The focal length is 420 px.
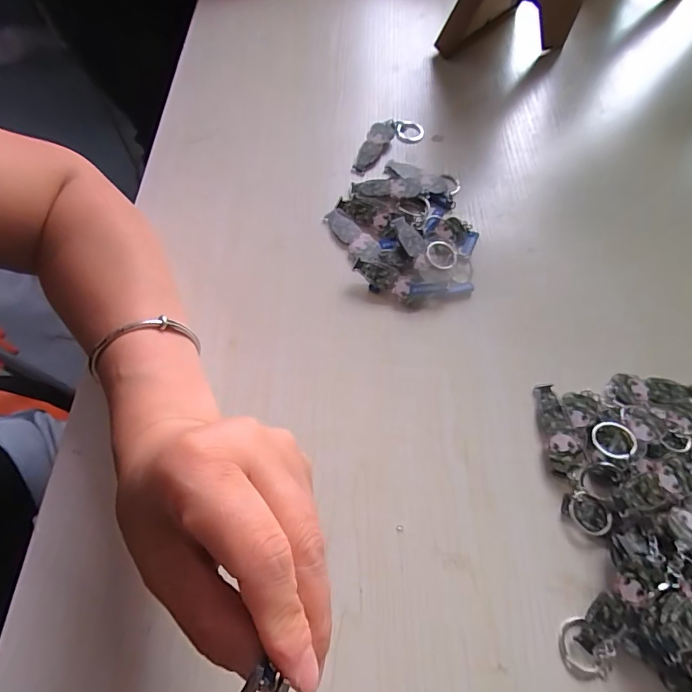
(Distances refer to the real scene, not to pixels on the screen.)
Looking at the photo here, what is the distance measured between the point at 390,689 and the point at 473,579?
0.229 ft

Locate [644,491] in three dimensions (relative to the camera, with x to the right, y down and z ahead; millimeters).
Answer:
(178, 87, 251)

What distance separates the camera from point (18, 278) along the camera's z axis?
1.049 meters

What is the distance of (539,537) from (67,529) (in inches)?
10.84

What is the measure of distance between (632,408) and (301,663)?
26.8 centimetres

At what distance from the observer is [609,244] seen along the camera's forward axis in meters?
0.953

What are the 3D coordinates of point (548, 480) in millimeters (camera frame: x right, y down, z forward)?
(128, 85, 267)

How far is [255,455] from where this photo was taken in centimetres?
14.3

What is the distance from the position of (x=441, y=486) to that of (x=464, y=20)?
1.580 feet

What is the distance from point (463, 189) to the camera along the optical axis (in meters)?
0.378

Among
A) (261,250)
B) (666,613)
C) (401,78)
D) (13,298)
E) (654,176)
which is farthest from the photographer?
(13,298)

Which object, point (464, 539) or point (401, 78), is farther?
point (401, 78)

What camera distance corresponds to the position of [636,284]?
1.037m

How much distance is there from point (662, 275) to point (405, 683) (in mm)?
1104

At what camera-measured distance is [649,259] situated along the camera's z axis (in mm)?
960

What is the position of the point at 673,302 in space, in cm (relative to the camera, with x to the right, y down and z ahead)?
(80.8, -10.7, 103.8)

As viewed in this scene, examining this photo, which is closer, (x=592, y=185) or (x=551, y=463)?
(x=551, y=463)

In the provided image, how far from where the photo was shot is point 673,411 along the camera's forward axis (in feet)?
0.946

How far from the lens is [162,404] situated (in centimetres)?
20.0

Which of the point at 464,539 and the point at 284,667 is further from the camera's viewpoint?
the point at 464,539

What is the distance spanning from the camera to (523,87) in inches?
20.07

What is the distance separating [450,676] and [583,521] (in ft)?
0.383

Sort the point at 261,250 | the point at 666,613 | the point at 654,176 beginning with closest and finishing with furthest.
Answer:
the point at 666,613 < the point at 261,250 < the point at 654,176
